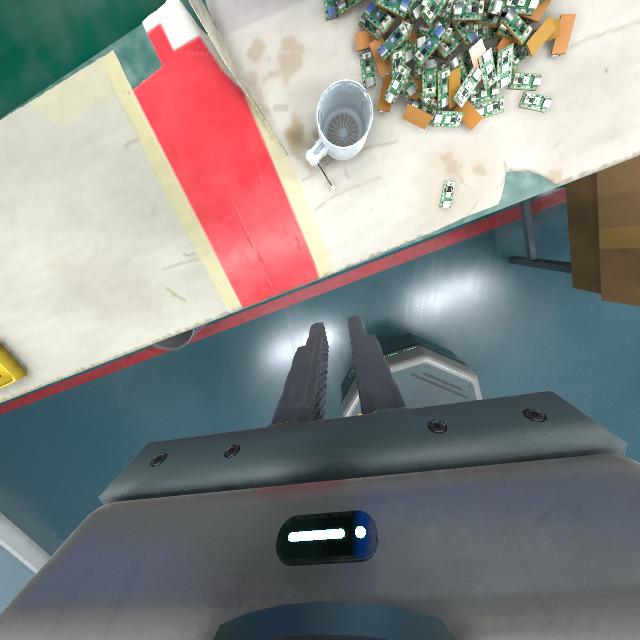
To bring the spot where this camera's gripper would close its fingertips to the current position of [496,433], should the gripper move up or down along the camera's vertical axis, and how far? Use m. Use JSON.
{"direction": "down", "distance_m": 0.017}

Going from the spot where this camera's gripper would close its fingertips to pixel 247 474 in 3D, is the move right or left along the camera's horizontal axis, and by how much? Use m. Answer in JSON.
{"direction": "left", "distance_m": 0.034}

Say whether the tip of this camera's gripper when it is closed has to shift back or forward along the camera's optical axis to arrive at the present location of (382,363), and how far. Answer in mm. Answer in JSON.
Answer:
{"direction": "back", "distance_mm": 86}

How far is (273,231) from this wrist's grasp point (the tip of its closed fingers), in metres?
0.18

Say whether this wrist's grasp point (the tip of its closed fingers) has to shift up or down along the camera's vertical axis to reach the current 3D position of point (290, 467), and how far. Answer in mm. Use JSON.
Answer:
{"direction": "down", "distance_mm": 27}

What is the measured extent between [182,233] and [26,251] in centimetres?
23.3

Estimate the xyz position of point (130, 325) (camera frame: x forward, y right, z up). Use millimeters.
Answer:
(374, -291, -8)

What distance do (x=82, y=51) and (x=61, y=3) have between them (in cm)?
4.1

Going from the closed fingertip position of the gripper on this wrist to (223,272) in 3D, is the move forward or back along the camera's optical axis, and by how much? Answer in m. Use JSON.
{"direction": "forward", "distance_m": 0.131}

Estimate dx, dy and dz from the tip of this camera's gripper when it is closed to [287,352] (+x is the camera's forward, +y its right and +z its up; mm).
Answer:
(1010, -178, -152)

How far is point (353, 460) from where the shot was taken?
61mm

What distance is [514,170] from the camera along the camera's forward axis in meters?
0.28

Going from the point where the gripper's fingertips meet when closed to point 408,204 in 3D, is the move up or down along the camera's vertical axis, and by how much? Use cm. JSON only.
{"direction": "up", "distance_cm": 15.2}

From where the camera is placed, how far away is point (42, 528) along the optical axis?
1816 millimetres

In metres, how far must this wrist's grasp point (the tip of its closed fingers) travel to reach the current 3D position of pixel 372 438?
0.14

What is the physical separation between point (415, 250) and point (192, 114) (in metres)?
0.93

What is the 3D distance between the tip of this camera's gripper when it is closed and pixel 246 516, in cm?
16.1

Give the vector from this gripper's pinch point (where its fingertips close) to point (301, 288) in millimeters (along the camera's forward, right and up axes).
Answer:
(898, -99, 154)

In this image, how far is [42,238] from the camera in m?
0.34

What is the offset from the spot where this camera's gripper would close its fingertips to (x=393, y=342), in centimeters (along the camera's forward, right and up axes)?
(87.3, 31.1, -8.9)
